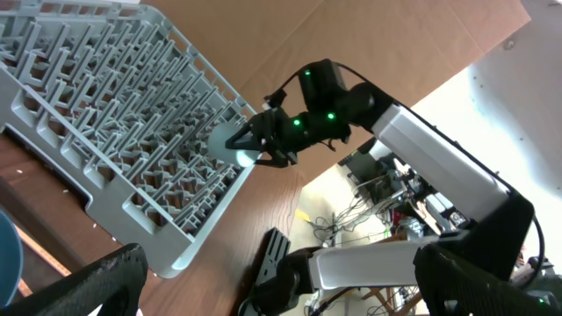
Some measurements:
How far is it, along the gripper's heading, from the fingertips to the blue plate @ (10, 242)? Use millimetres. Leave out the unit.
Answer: 159
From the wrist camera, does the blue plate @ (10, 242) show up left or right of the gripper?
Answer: left
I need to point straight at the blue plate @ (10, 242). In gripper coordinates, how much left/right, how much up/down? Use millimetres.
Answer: left by 290, down by 141
